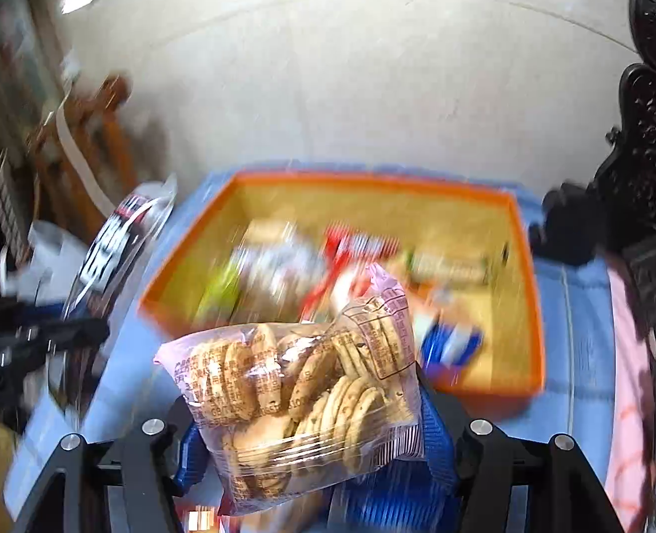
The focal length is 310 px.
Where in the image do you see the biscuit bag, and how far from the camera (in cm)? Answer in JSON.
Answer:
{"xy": [303, 391], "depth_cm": 8.0}

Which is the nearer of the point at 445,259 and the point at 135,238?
the point at 135,238

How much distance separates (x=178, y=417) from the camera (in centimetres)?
7.7

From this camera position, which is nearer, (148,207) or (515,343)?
(148,207)

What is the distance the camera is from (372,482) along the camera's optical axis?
8.76 inches

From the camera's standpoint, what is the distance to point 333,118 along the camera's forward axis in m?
0.435

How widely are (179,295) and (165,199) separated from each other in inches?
4.80

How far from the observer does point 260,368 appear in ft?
0.263

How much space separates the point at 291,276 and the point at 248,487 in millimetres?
234

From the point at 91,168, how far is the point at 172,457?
702 mm

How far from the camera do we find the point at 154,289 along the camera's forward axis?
0.849 ft

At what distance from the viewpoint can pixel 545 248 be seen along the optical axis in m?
0.344

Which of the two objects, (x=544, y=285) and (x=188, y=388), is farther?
(x=544, y=285)

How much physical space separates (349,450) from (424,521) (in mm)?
215

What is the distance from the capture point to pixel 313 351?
85 mm

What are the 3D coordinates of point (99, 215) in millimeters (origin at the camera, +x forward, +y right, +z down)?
(610, -572, -140)

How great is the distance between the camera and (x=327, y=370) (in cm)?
8.5

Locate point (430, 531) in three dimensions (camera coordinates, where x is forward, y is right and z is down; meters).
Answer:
(0.183, 0.093, 0.228)

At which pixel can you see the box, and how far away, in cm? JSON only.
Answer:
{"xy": [530, 296], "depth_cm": 21.2}
